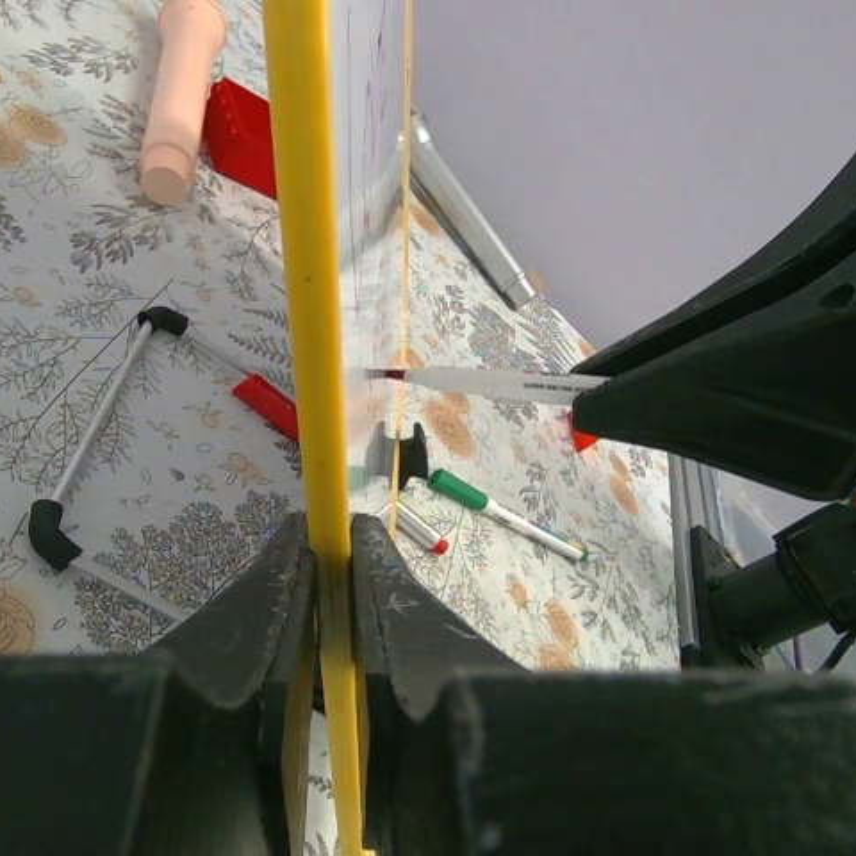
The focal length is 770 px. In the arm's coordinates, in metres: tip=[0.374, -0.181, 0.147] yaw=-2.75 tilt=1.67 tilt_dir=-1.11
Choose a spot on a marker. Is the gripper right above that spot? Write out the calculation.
Marker: pixel (446, 482)
Where the gripper would land: (48, 771)
Gap right in the picture ≈ 0.181 m
Gap up in the picture ≈ 0.218 m
Picture right, in the arm's axes = (cos(yaw), sin(yaw)) = (cos(-2.75), sin(-2.75)) = (-0.924, -0.382)
Picture up, in the arm's axes = (-sin(yaw), cos(yaw)) = (0.382, -0.924)
Move = gap right · picture right + gap up · picture up = 0.181 · (-0.924, -0.382) + 0.218 · (0.382, -0.924) = (-0.084, -0.271) m
Goal = tip + move = (0.374, -0.181) + (-0.084, -0.271) = (0.290, -0.452) m
Distance to move = √((-0.084)² + (-0.271)²) = 0.284 m
Lined up (within 0.02 m)? 0.284 ≥ 0.02, so no
